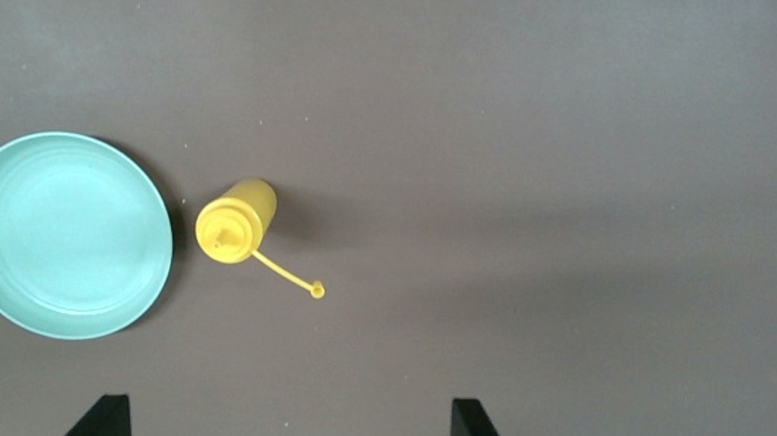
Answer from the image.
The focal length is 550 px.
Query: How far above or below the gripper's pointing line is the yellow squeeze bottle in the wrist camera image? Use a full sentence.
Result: The tool-frame vertical offset from the gripper line to the yellow squeeze bottle comes out to 26 millimeters up.
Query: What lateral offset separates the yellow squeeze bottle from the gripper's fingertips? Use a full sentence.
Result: The side-to-side move that centers the gripper on the yellow squeeze bottle is 56 millimeters to the left.
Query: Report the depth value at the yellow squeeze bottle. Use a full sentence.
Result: The scene depth at the yellow squeeze bottle is 380 millimeters.
